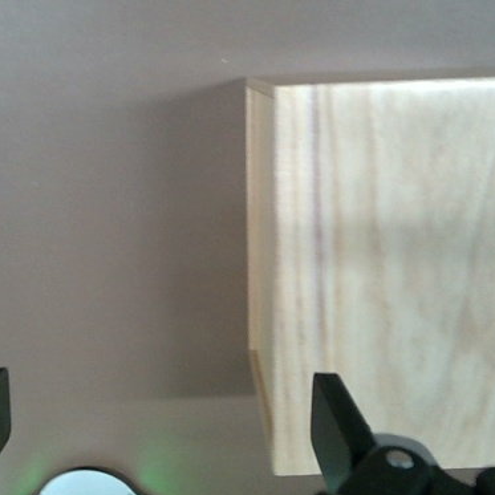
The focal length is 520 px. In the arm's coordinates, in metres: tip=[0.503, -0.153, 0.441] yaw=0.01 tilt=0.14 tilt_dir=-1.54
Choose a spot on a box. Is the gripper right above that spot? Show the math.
Box: at (427, 268)
Where the gripper would land: (183, 172)
Error right in the picture ≈ 0.198 m
Error up in the picture ≈ -0.048 m
Picture right, in the arm's axes = (cos(yaw), sin(yaw)) = (cos(0.01), sin(0.01)) = (1.000, 0.010)
Picture up, in the arm's axes = (-sin(yaw), cos(yaw)) = (-0.010, 1.000)
Move = error right · picture right + error up · picture up = 0.198 · (1.000, 0.010) + (-0.048) · (-0.010, 1.000) = (0.198, -0.046) m
Target = tip + move = (0.503, -0.153) + (0.198, -0.046) = (0.701, -0.199) m
Distance to move = √(0.198² + (-0.046)²) = 0.203 m
Lined up (within 0.02 m)? 0.203 ≥ 0.02, so no
